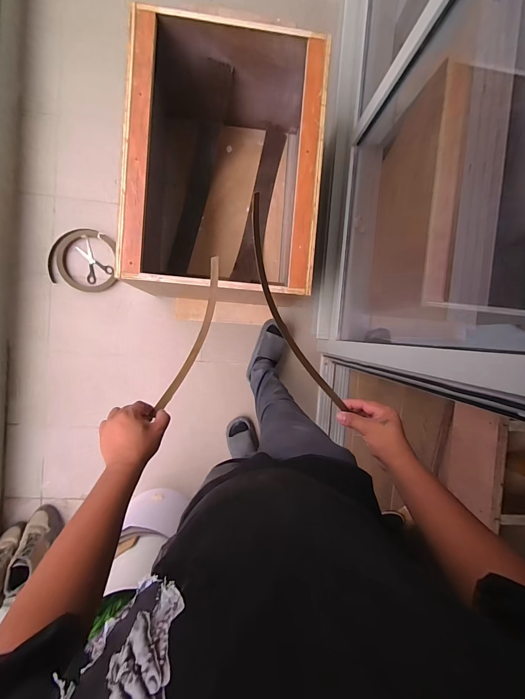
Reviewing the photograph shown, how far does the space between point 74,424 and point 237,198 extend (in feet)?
3.694

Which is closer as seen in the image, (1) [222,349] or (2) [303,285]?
(2) [303,285]

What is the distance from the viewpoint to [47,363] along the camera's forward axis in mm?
1236

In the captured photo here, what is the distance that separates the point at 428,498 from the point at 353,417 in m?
0.150

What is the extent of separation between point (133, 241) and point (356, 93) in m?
0.894

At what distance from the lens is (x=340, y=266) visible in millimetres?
1101

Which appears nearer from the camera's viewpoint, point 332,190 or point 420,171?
point 420,171

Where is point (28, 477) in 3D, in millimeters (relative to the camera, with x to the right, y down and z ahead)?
(-939, 514, 1259)

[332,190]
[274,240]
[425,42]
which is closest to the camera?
[425,42]

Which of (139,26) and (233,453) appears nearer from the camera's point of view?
(139,26)

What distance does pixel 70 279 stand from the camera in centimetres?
119.6

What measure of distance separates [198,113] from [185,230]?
0.375m

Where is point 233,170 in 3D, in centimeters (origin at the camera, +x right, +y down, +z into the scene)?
(-11.2, -70.1, 123.1)

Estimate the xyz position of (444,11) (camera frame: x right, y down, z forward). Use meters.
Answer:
(0.364, -0.675, 0.627)

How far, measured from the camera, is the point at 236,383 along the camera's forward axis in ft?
4.316

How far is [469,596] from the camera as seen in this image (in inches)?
14.33

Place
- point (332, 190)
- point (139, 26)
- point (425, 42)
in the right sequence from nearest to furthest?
point (425, 42)
point (139, 26)
point (332, 190)

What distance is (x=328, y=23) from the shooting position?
1184mm

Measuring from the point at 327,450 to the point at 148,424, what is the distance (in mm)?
365

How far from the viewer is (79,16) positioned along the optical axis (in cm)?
108.2

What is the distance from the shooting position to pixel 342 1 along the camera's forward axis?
45.26 inches

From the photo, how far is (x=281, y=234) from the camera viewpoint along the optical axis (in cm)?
125.7

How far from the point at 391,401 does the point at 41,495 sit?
4.763 feet
